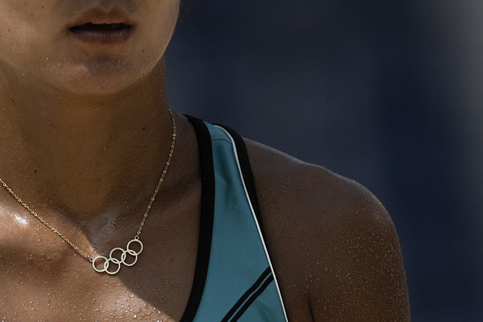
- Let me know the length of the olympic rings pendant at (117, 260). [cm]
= 4
